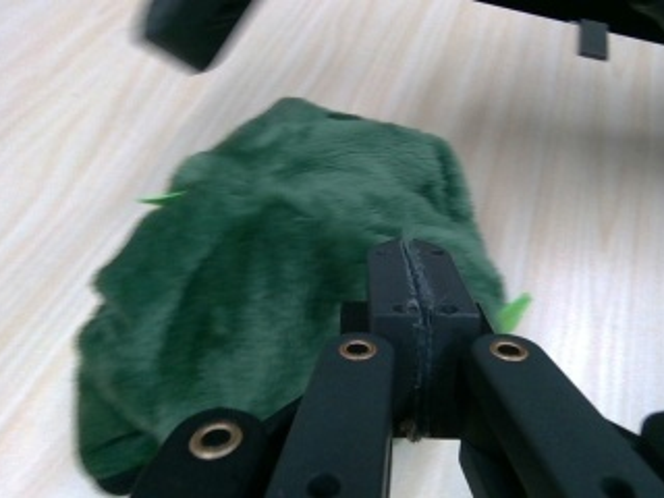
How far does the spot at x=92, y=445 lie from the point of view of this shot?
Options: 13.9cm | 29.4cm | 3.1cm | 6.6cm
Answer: 13.9cm
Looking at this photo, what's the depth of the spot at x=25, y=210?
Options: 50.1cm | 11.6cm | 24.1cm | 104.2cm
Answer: 24.1cm
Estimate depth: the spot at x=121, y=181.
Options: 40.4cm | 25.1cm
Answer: 25.1cm
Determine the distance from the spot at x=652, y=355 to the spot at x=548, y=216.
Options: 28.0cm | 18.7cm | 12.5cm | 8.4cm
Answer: 8.4cm
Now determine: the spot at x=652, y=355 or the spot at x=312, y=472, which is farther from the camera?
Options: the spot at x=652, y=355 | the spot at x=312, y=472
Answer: the spot at x=652, y=355
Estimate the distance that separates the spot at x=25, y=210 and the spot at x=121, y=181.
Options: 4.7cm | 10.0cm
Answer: 4.7cm
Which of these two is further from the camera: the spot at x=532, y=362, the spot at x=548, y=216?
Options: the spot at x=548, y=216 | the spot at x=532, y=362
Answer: the spot at x=548, y=216
